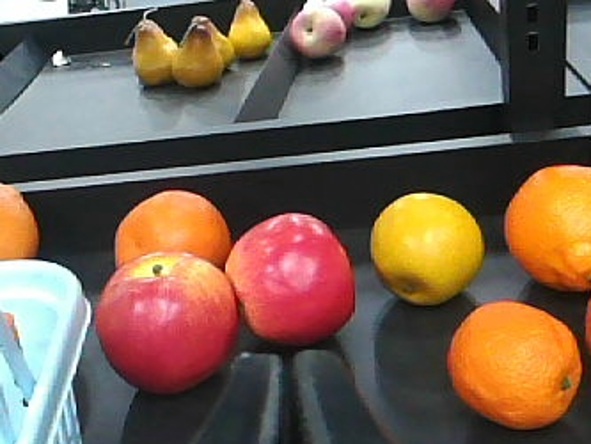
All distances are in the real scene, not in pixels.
Please give distance of pixel (320, 82) from pixel (180, 146). Use a full sentence.
=> distance from pixel (320, 82) to pixel (180, 146) is roughly 38.2cm
Depth-wise, which is further back, pixel (27, 327) or pixel (130, 54)? Use a full sentence.
=> Of the pair pixel (27, 327) and pixel (130, 54), the one farther out is pixel (130, 54).
Measure how far pixel (80, 421) and pixel (522, 432) are from each other. Use a full sentence.
=> Measured point to point, pixel (80, 421) and pixel (522, 432) are 28.4cm apart.
Need to know the nearer one: pixel (320, 82) or pixel (180, 146). Use a full sentence.
=> Looking at pixel (320, 82) and pixel (180, 146), the camera sits closer to pixel (180, 146).
Depth of pixel (80, 421) from the viewer? Use a full sentence.
=> Pixel (80, 421) is at a depth of 59.5cm.
Distance, pixel (27, 327) to pixel (130, 54)? Use a full sentence.
=> The Euclidean distance from pixel (27, 327) to pixel (130, 54) measures 112.0cm.
Looking at this photo, what's the depth of pixel (522, 432)? Use a full sentence.
=> The distance from the camera to pixel (522, 432) is 52.7cm.
depth of pixel (393, 427)
Use a full sentence.
=> Seen from the camera, pixel (393, 427) lies at a depth of 54.5cm.
